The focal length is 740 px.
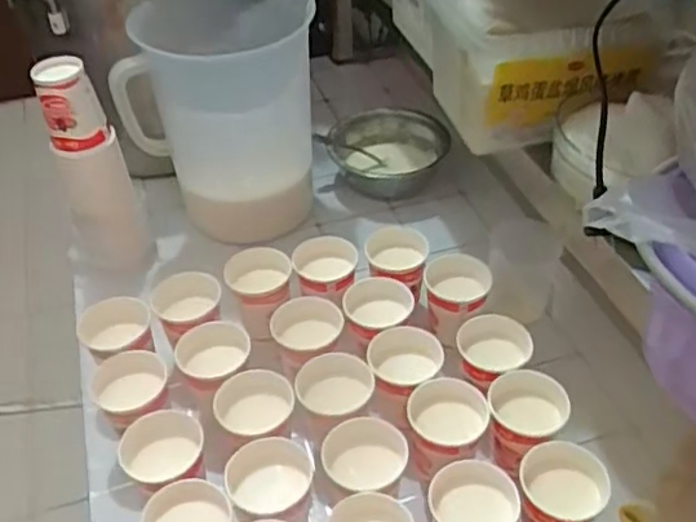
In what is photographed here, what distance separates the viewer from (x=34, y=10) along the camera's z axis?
36.02 inches

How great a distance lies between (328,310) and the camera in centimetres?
71.9

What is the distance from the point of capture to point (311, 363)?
681mm

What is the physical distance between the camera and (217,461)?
0.695m

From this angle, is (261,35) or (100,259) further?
(261,35)

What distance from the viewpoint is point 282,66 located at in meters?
0.789

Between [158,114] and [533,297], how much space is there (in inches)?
18.57

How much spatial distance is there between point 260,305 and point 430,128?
1.389ft

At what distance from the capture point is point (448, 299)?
2.443ft

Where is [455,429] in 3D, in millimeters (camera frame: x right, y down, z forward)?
(90, 141, 618)

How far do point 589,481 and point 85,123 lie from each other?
606mm

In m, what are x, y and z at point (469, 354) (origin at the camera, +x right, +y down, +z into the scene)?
(0.116, 0.089, 0.703)

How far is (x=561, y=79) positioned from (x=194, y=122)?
1.408ft

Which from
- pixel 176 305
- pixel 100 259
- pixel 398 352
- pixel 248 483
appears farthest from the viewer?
pixel 100 259

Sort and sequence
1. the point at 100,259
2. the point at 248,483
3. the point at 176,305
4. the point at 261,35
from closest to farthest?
the point at 248,483 → the point at 176,305 → the point at 100,259 → the point at 261,35

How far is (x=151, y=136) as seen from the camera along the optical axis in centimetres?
92.3

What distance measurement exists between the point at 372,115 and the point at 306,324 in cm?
41.5

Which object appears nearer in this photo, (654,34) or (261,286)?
(654,34)

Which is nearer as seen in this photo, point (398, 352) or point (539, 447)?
point (539, 447)

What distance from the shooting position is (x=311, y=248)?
31.30 inches

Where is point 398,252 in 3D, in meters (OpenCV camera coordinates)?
(0.054, -0.009, 0.798)

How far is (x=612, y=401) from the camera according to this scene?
754 mm

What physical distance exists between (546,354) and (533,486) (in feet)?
0.718
